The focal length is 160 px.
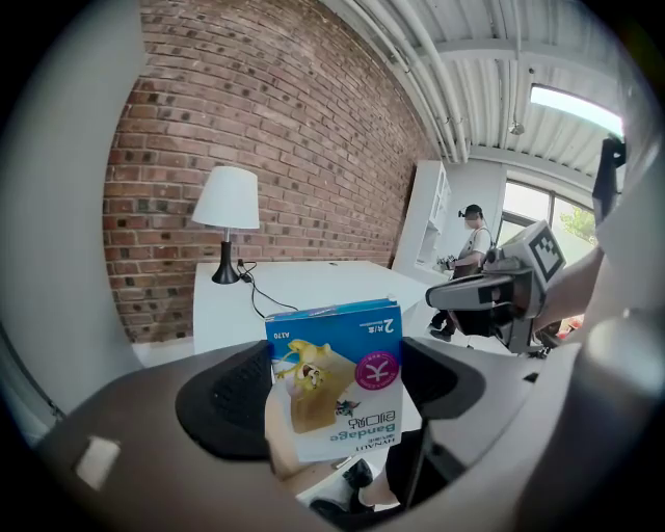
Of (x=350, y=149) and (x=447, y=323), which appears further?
(x=447, y=323)

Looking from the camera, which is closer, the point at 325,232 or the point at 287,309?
the point at 287,309

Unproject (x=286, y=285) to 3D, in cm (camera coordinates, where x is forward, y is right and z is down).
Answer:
(57.9, -18.5, 7.9)

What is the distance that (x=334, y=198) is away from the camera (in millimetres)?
957

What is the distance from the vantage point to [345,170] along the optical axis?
0.94m

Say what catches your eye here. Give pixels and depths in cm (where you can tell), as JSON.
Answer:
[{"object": "small blue-and-white bandage box", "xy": [338, 379], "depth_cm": 8.0}, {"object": "person", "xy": [473, 242]}]

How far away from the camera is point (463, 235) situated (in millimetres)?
2016

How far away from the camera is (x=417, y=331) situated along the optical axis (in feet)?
5.09

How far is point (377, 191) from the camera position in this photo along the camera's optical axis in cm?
123.5

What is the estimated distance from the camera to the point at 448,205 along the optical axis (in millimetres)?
2065

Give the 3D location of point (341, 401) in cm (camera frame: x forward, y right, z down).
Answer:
(7.8, 0.4, 8.4)

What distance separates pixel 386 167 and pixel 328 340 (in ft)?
4.92

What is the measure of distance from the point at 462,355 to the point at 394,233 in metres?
1.78

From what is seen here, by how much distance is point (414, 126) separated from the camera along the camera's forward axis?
1304 millimetres

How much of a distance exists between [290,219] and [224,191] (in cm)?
44.9

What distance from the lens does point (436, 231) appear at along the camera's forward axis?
1997 millimetres

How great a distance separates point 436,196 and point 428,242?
0.80m

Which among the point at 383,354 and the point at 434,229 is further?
the point at 434,229
